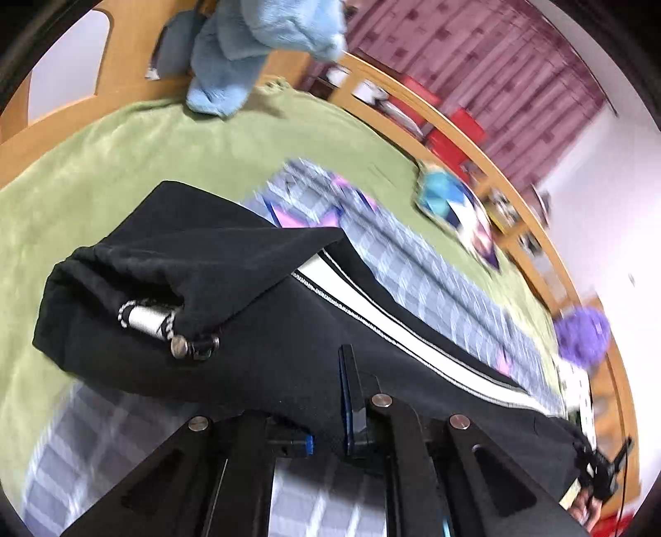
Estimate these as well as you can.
Prompt: Does the gap between the lens and the spot at (259, 124) exceed 30 cm?
Response: yes

Prompt: does the spot at (148, 372) sit further than 4.2 cm away from the lens
Response: yes

Prompt: Depth check: which is nearer the camera, the spot at (411, 151) or the spot at (503, 320)? Tell me briefly.
Response: The closer one is the spot at (503, 320).

